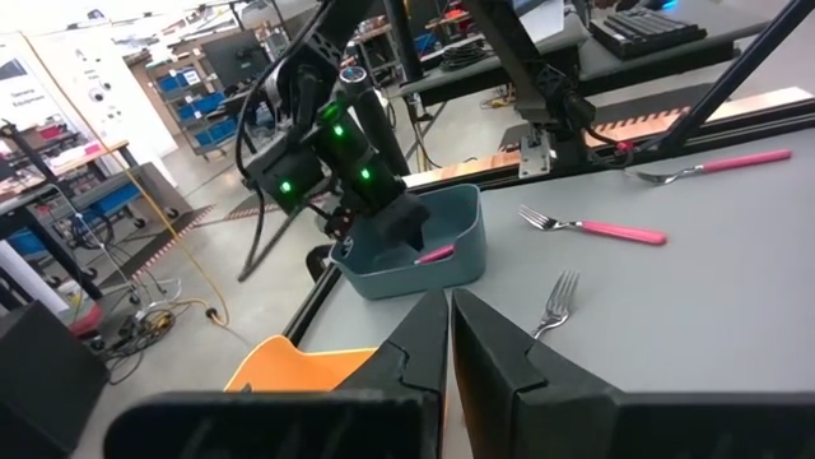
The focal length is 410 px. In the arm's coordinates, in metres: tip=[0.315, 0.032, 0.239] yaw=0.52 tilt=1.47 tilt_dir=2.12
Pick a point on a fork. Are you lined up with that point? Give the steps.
Fork: at (558, 304)
Where the gripper would land if lowered straight down: below the picture
Gap right in the picture ≈ 0.075 m
Gap up in the picture ≈ 0.266 m
Picture right, in the arm's axes = (cos(yaw), sin(yaw)) = (cos(0.52), sin(0.52)) = (0.868, 0.497)
Picture up, in the arm's axes = (-sin(yaw), cos(yaw)) = (-0.497, 0.868)
Move = gap right × picture right + gap up × picture up = 0.075 × (0.868, 0.497) + 0.266 × (-0.497, 0.868) = (-0.067, 0.268) m
New position = tip + move = (0.315, 0.032) + (-0.067, 0.268) = (0.248, 0.300) m
Length of the move = √((-0.067)² + 0.268²) = 0.276 m
Lined up (within 0.02 m)? 0.276 ≥ 0.02, so no
